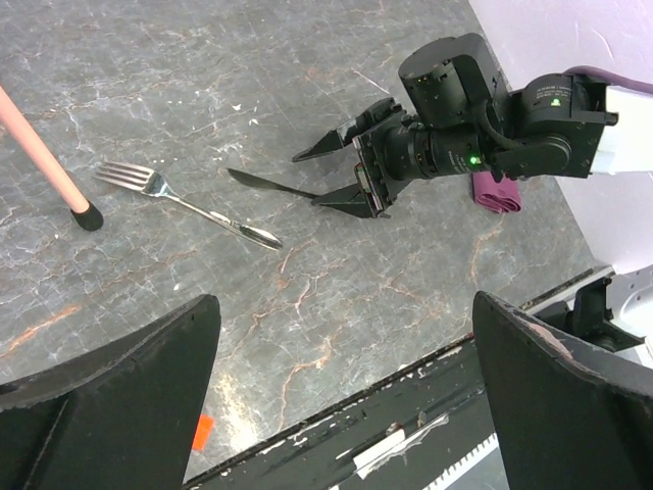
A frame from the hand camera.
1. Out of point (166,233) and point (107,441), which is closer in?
point (107,441)
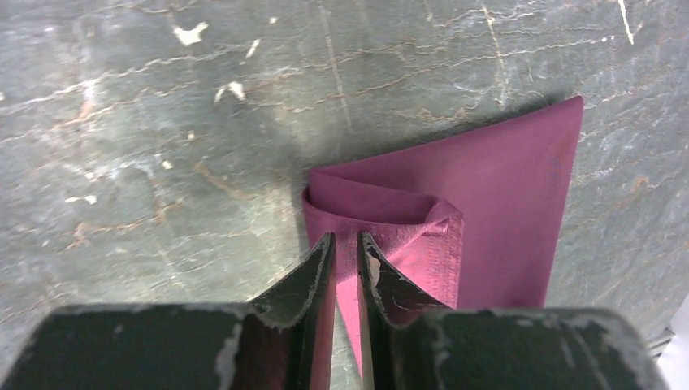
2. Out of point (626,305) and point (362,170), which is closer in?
point (362,170)
